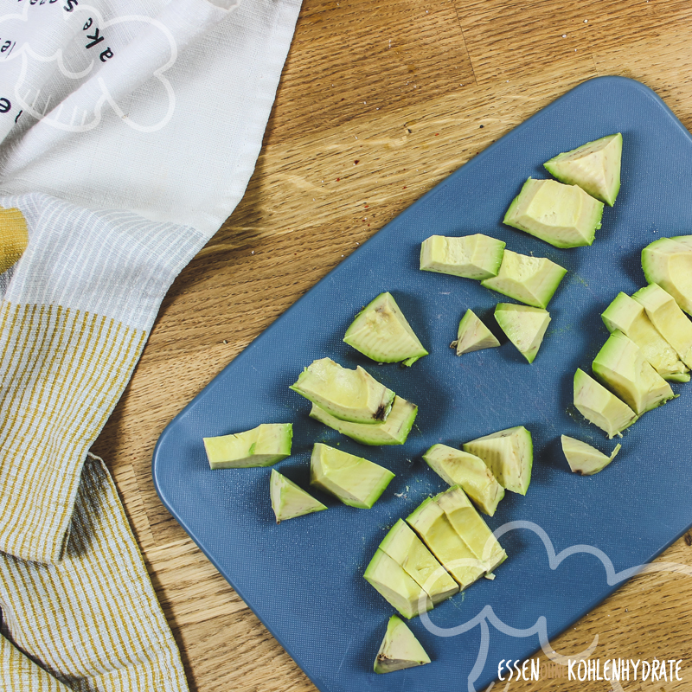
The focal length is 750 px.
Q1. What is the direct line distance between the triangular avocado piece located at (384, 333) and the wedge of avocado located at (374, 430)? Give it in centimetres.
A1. My estimate is 3.6 cm.

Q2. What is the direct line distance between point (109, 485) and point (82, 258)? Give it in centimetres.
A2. My estimate is 8.7 cm.

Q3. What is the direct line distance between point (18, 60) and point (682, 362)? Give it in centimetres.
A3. My estimate is 27.2 cm.

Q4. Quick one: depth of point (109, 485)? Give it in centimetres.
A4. The depth is 28.8 cm.

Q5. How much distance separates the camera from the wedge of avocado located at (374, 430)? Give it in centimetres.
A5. That's 27.6 cm.

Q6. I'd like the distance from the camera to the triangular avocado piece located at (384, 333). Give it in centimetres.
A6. Roughly 28.0 cm from the viewpoint.

